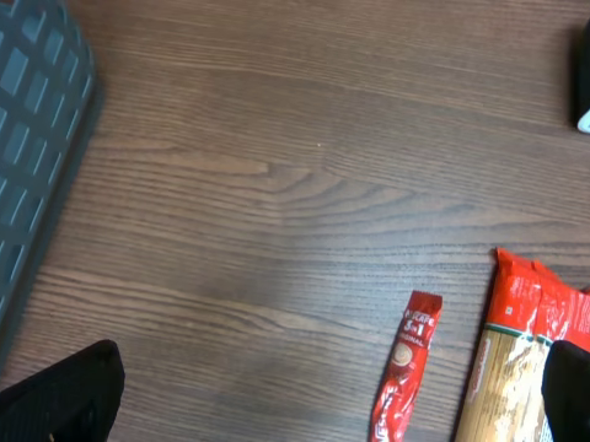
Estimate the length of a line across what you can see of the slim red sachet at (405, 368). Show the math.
True span ≈ 2.8 cm
Opposite edges: (387, 363), (423, 373)
Span in the image = √((423 - 387)² + (373 - 363)²) = 37 px
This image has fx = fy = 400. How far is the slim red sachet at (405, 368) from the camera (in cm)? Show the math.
Distance = focal length × true span / span in the image = 400 × 2.8 / 37 = 30.3 cm
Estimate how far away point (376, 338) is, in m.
0.327
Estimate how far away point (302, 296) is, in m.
0.331
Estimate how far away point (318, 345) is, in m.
0.323
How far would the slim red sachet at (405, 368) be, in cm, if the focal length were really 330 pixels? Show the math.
Distance = focal length × true span / span in the image = 330 × 2.8 / 37 = 25.0 cm
